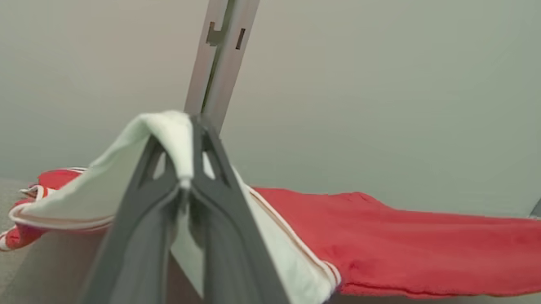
| farther target (the point at (x=458, y=27), the point at (x=411, y=234)) | point at (x=458, y=27) |
| measured depth of the point at (x=179, y=24) (inches) | 23 |
| range delta the point at (x=363, y=90) minus the point at (x=455, y=270) (inches) | 21 |
